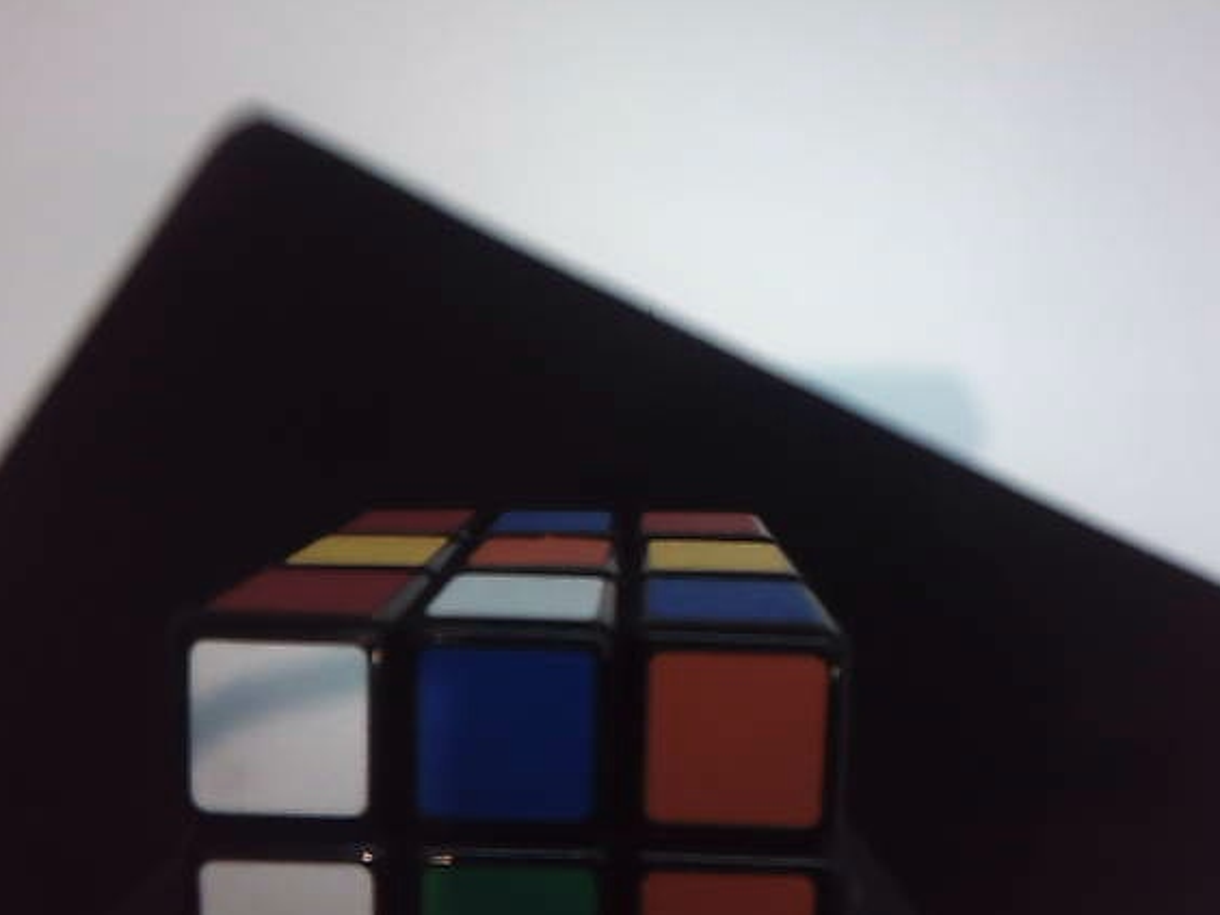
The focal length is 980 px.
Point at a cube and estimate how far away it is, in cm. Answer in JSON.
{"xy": [511, 762], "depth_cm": 8.3}
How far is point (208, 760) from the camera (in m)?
0.082
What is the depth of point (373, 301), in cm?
30.0
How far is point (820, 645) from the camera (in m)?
0.082
